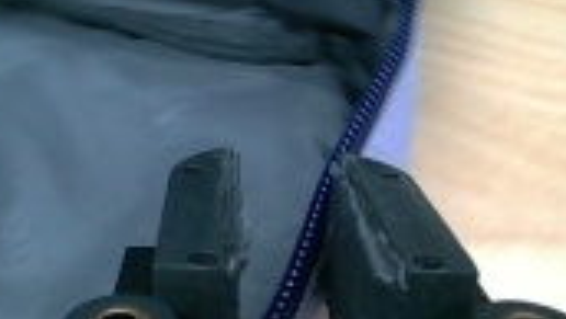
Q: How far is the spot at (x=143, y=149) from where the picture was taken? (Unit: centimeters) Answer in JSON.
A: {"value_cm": 14.7}
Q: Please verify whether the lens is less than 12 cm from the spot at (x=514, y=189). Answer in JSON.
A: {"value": false}
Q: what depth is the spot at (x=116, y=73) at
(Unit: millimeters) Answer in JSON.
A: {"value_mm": 164}
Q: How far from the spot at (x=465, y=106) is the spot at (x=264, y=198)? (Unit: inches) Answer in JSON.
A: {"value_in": 2.5}
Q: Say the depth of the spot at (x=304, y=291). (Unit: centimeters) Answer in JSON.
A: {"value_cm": 9.8}
